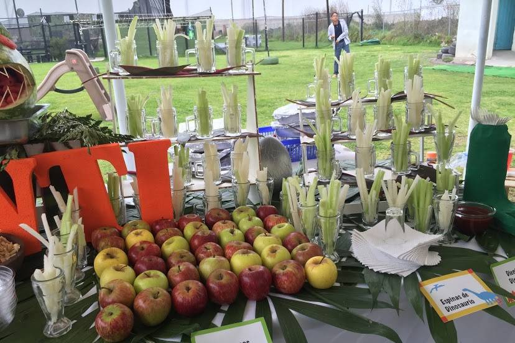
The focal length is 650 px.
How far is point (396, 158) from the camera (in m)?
1.88
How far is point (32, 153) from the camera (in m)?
1.62
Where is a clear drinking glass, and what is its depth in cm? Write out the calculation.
Position in the image: (52, 304)
Edges: (41, 269), (58, 336)
Size in the image = sqrt((58 - 41)**2 + (336 - 269)**2) = 69 px
Real size ~ 13.7 cm
Depth = focal length * real size / size in the image = 650 * 13.7 / 69 = 129.1 cm
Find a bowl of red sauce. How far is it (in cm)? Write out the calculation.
Position in the image: (473, 217)
Edges: (454, 222), (495, 212)
Size in the image = sqrt((495 - 454)**2 + (222 - 212)**2) = 42 px
Real size ~ 11.0 cm
Depth = focal length * real size / size in the image = 650 * 11.0 / 42 = 170.2 cm
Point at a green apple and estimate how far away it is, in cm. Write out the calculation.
Position in the image: (150, 280)
Edges: (134, 283), (167, 278)
Size in the image = sqrt((167 - 134)**2 + (283 - 278)**2) = 33 px
Real size ~ 7.1 cm
Depth = focal length * real size / size in the image = 650 * 7.1 / 33 = 139.8 cm
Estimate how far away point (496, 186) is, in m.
1.77
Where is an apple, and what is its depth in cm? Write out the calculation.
Position in the image: (189, 297)
Edges: (183, 315), (196, 280)
Size in the image = sqrt((196 - 183)**2 + (315 - 280)**2) = 37 px
Real size ~ 7.7 cm
Depth = focal length * real size / size in the image = 650 * 7.7 / 37 = 135.3 cm
